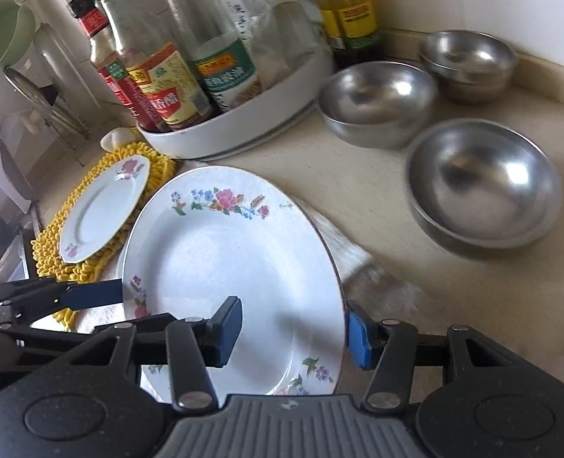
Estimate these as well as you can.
What is the depth separation between point (323, 389) and point (425, 303), the farther of the two?
Point (425, 303) sits 74 mm further back.
Tell me how far into the scene the towel @ (378, 276) sits, measured from the camera.
The depth is 209 mm.
Taking 500 mm as the threshold, is point (309, 113) beyond it from the camera?
no
